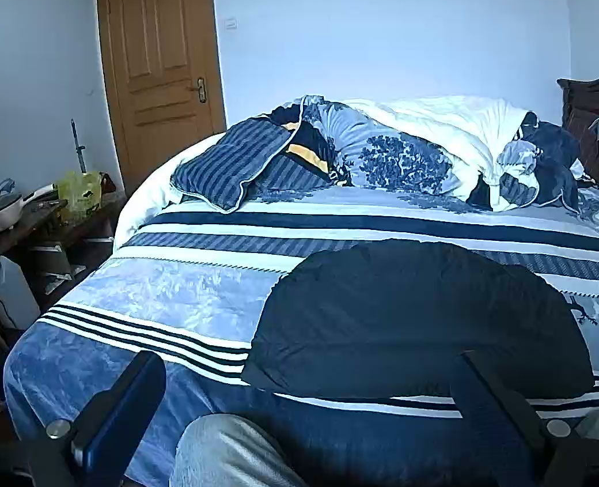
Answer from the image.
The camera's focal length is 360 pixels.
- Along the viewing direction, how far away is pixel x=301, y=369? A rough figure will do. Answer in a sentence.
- Pixel x=301, y=369 sits about 47 centimeters away.
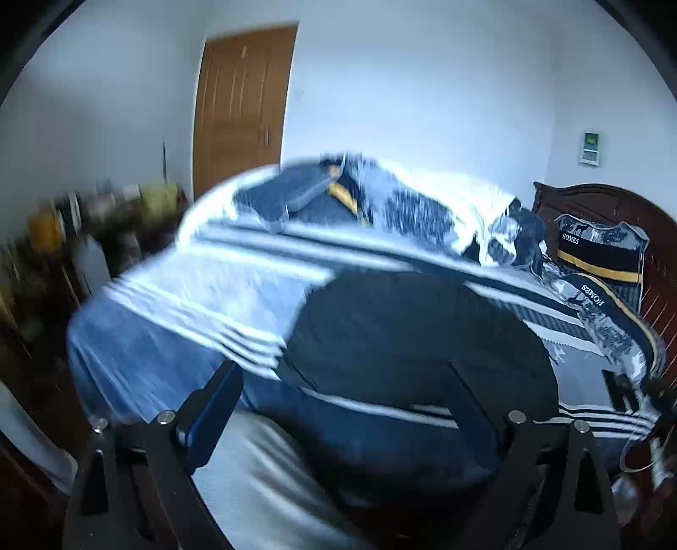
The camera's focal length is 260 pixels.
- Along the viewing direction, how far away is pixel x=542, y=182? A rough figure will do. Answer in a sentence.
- Pixel x=542, y=182 sits about 169 centimeters away.
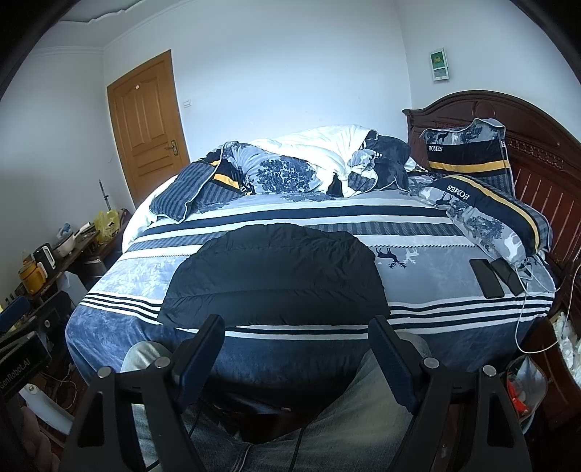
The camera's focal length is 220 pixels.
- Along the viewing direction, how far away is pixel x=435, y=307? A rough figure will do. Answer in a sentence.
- Pixel x=435, y=307 sits about 45 centimeters away.
